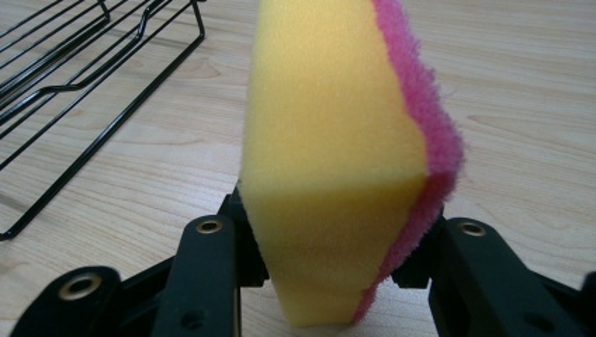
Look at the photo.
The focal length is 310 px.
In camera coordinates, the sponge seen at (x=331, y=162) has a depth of 0.03 metres.
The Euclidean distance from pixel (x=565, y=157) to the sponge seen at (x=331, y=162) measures 0.20 metres.
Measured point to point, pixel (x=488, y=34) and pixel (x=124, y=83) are 0.28 metres apart.
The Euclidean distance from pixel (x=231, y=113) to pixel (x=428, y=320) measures 0.16 metres.
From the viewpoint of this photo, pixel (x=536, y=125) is 0.18 metres away.
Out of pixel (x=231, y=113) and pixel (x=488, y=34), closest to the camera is pixel (x=231, y=113).
